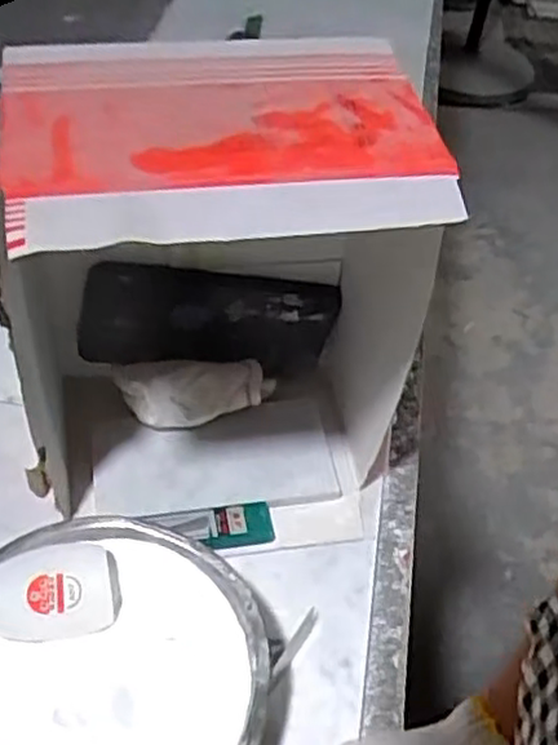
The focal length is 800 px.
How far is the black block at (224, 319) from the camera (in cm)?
50.9
